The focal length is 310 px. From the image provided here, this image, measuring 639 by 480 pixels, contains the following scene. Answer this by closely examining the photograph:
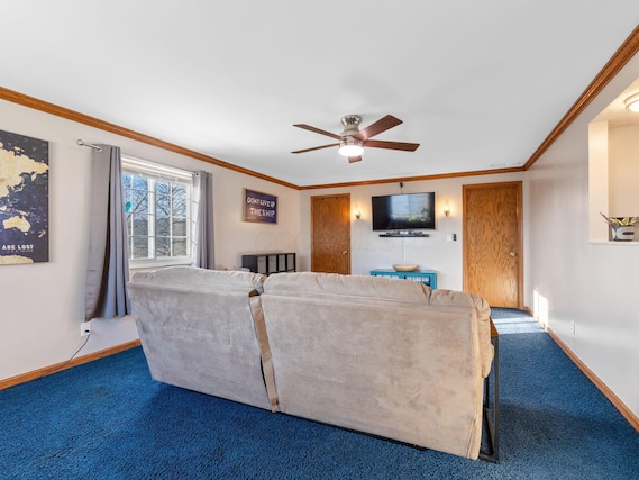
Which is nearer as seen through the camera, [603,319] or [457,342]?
[457,342]

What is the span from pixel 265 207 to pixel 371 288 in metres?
4.05

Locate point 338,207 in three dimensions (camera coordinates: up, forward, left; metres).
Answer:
(0.65, 6.14, -0.39)

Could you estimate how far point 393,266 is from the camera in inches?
210

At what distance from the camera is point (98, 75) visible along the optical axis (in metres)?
2.21

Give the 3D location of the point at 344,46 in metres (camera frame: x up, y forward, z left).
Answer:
(1.17, 1.86, -0.15)

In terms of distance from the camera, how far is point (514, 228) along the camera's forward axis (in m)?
4.86

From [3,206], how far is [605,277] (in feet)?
14.7

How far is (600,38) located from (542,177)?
2393mm

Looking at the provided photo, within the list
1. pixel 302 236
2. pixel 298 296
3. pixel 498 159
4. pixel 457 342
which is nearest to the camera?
pixel 457 342

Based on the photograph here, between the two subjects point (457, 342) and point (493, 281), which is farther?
point (493, 281)

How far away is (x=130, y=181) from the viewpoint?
3377 mm

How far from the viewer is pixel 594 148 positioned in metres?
2.38

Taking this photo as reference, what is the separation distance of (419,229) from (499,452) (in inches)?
163

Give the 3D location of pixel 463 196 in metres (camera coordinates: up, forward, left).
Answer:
(0.74, 5.16, -2.45)

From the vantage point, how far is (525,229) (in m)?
4.72

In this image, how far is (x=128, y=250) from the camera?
3.23m

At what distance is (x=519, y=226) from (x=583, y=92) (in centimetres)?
282

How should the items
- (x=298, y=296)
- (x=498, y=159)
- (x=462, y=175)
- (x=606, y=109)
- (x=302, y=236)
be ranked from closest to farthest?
1. (x=298, y=296)
2. (x=606, y=109)
3. (x=498, y=159)
4. (x=462, y=175)
5. (x=302, y=236)

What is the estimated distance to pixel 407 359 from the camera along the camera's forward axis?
1.49 metres

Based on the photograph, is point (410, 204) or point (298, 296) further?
point (410, 204)

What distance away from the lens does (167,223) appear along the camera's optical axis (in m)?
3.77

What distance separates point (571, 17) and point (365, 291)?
180 cm
